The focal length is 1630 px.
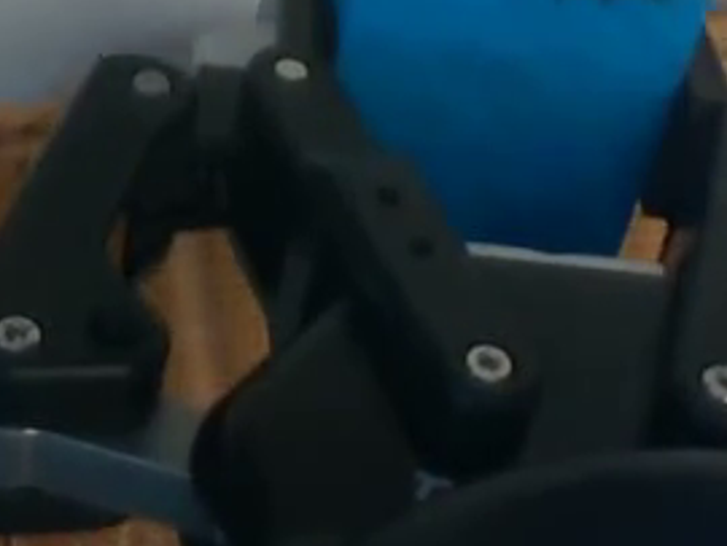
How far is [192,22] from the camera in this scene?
44.2 cm

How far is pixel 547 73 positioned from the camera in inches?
7.89

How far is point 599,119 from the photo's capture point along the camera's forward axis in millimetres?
204

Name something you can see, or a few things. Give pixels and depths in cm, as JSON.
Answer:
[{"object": "cube", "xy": [504, 25], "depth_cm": 19.7}]

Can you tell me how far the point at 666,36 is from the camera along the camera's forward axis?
19.8 cm

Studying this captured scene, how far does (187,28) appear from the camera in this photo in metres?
0.442
